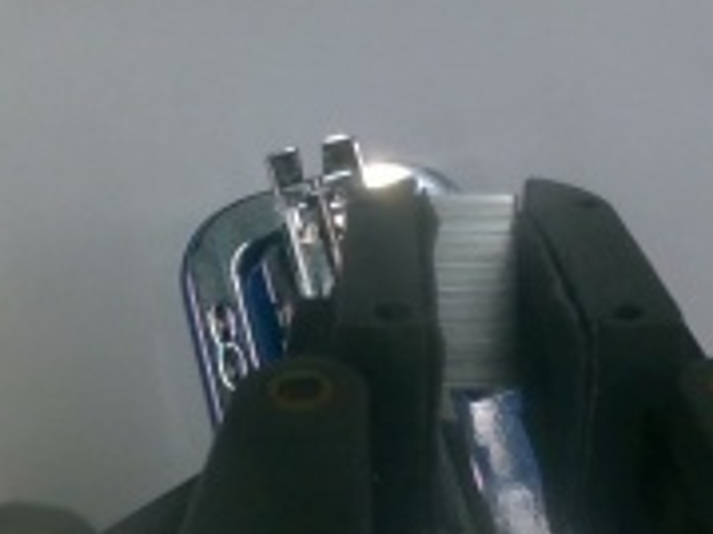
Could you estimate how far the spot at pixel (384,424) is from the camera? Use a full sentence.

The spot at pixel (384,424) appears at a camera distance of 7.6cm.

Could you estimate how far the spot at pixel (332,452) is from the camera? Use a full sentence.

From the viewpoint of this photo, the spot at pixel (332,452) is 6.3cm away.

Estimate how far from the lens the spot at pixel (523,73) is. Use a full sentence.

Looking through the camera, the spot at pixel (523,73) is about 18.6cm away.

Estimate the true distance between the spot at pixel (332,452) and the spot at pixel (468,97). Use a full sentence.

The direct distance between the spot at pixel (332,452) and the spot at pixel (468,97) works out to 13.4cm.

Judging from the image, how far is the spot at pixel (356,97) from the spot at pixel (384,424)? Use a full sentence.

The real-world distance between the spot at pixel (356,97) and the spot at pixel (384,424) is approximately 12.0cm.

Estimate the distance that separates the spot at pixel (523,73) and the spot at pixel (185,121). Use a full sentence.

As the crow flies, the spot at pixel (523,73) to the spot at pixel (185,121) is 7.4cm.

